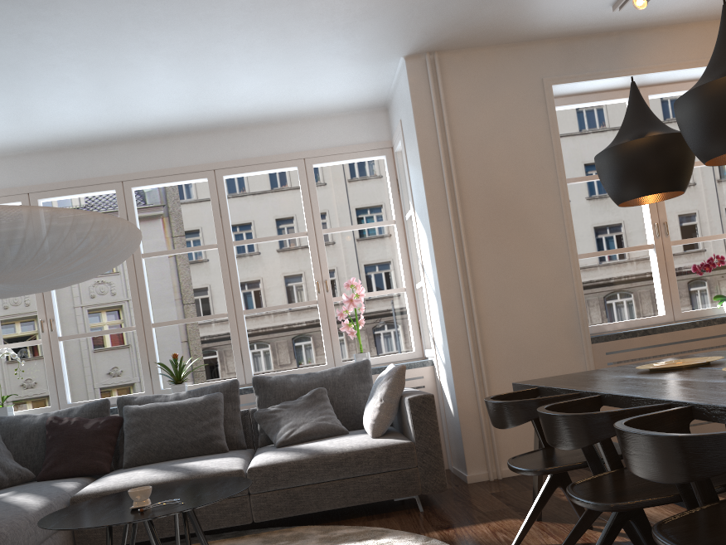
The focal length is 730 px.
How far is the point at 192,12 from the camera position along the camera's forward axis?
12.8ft

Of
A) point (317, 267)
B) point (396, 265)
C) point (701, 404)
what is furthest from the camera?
point (396, 265)

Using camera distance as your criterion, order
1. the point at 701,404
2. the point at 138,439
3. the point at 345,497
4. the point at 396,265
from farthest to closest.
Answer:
the point at 396,265 > the point at 138,439 > the point at 345,497 > the point at 701,404

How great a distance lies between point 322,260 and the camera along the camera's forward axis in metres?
5.66

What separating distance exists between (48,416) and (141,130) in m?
2.16

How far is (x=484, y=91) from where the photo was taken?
16.2 ft

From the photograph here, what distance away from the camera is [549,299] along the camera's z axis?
15.8 feet

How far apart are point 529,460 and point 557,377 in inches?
25.0

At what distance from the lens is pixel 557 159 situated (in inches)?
193

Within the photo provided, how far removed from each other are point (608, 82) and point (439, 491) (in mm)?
2976

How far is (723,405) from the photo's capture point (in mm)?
1814

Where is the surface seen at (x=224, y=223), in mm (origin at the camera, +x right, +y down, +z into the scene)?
(-1054, -367, 5632)

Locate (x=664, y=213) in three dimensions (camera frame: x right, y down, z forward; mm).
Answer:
(2105, -407, 5179)

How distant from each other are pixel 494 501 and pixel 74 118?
371 centimetres

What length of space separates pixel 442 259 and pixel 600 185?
162 ft

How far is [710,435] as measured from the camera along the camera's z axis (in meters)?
1.50

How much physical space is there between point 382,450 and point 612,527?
1718mm

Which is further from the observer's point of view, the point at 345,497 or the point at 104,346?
the point at 104,346

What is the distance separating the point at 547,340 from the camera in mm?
4768

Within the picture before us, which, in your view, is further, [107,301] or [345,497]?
[107,301]

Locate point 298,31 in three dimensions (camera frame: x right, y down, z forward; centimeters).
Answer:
(-36, -136, 430)

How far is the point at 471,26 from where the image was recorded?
4591 millimetres
